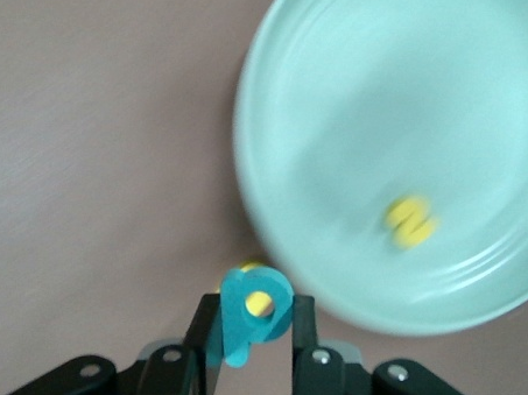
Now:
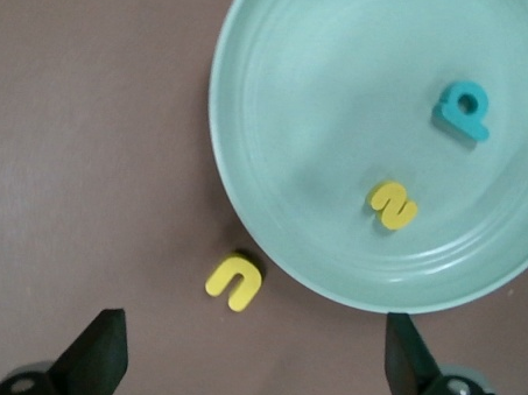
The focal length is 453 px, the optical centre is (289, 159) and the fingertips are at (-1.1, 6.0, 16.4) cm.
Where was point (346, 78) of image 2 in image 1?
[372, 91]
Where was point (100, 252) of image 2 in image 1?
[106, 256]
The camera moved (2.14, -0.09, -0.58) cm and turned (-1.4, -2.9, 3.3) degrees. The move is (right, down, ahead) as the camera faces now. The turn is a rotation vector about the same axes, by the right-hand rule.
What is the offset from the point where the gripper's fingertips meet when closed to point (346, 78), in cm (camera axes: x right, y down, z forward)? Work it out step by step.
Same point in image 1: (372, 91)
Lens distortion: small
Without the rotation = (372, 91) rotated by (1.4, 2.9, -3.3) degrees = (392, 73)
Disparity in x = 392 - 346 = 46 px
Pixels from centre = 392 - 289 = 103 px
Depth = (focal length * move right - pixels from centre * move ahead) / disparity = (453 * 2.14 - 103 * (-0.58)) / 46 = (969.42 - (-59.74)) / 46 = 1029.16 / 46 = 22.4 cm
Right of the camera = (x - centre x) * depth / focal length = (346 - 289) * 22.4 / 453 = 2.8 cm
Down from the camera = (y - centre y) * depth / focal length = (78 - 159) * 22.4 / 453 = -4.0 cm
From the fingertips = (right, down, depth) - fingertips = (2.8, -4.0, 22.4) - (-1.1, 6.0, 16.4) = (3.9, -10.0, 6.0) cm
Between the fingers? no
